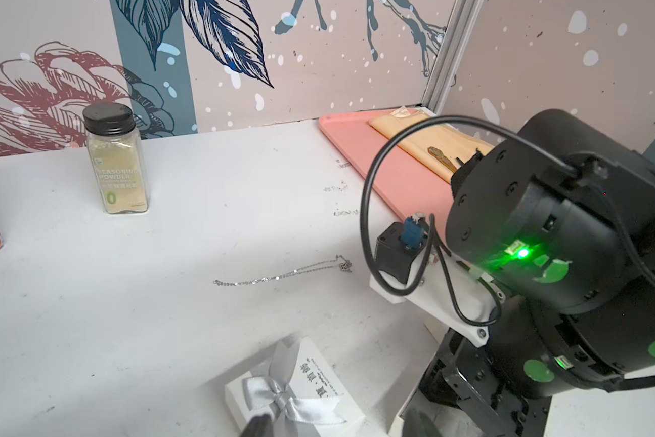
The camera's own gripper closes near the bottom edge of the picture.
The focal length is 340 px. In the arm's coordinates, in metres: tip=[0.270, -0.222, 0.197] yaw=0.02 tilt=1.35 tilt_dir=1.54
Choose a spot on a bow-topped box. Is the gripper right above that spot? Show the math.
Bow-topped box: at (290, 388)
Spot straight below the gripper: below the picture
Offset right in the picture ≈ -0.005 m
Offset up in the picture ≈ 0.085 m
Picture right, in the arm's axes = (cos(yaw), sin(yaw)) = (cos(0.02), sin(0.02)) = (1.000, 0.020)
Picture up, in the arm's axes = (-sin(yaw), cos(yaw)) = (-0.020, 1.000)
Move = offset right · picture right + offset up · picture up = -0.005 · (1.000, 0.020) + 0.085 · (-0.020, 1.000) = (-0.007, 0.085) m
Goal = tip + move = (0.270, -0.222) + (-0.007, 0.085) = (0.263, -0.137) m
Length of the move = √((-0.007)² + 0.085²) = 0.085 m
Lined up (within 0.02 m)? 0.085 ≥ 0.02, so no
